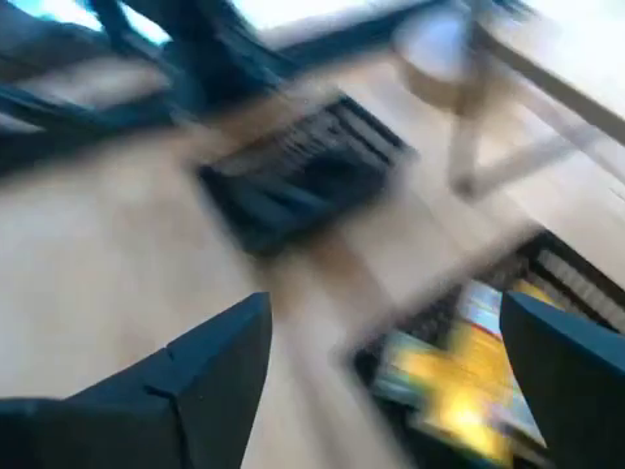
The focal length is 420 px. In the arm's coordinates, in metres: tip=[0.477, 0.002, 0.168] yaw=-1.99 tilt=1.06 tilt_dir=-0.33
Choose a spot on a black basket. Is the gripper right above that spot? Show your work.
Black basket: at (313, 170)
Going straight down, the gripper lands at: (420, 446)
Offset right in the image ≈ -0.070 m
Offset up in the image ≈ 0.217 m
Image right, in the arm's axes = (cos(yaw), sin(yaw)) = (cos(-1.99), sin(-1.99)) = (-0.407, -0.913)
Image up, in the arm's axes = (-sin(yaw), cos(yaw)) = (0.913, -0.407)
Move = offset right × image right + offset up × image up = -0.070 × (-0.407, -0.913) + 0.217 × (0.913, -0.407) = (0.227, -0.024) m
New position = tip + move = (0.477, 0.002) + (0.227, -0.024) = (0.704, -0.022) m
Length of the move = √(0.227² + (-0.024)²) = 0.228 m
Lined up (within 0.02 m)? 0.228 ≥ 0.02, so no
